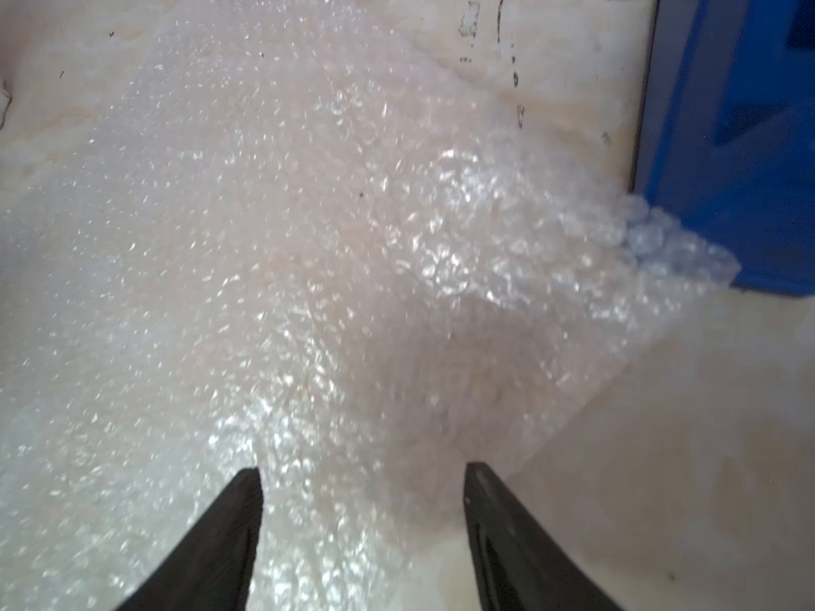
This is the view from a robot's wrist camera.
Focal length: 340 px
the blue plastic tape dispenser approach depth from the jaw tips ... 0.043 m
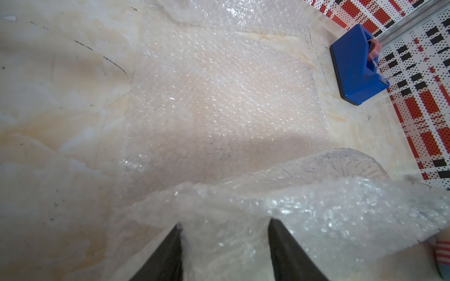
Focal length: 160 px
the translucent bubble wrap sheet near <219, 97> approach depth from the jaw tips ... 0.131 m
